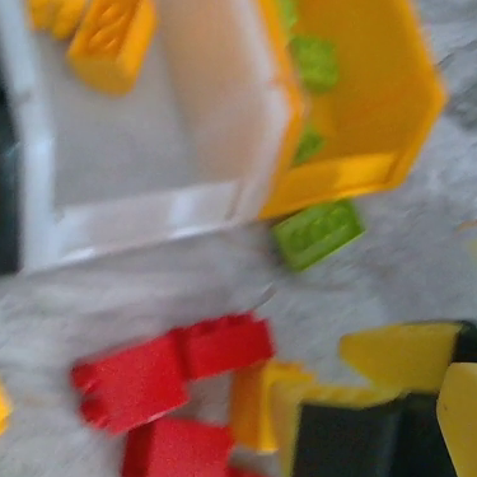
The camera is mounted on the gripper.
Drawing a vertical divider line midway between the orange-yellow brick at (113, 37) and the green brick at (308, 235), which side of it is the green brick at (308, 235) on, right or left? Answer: right
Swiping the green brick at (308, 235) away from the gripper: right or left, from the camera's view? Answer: right
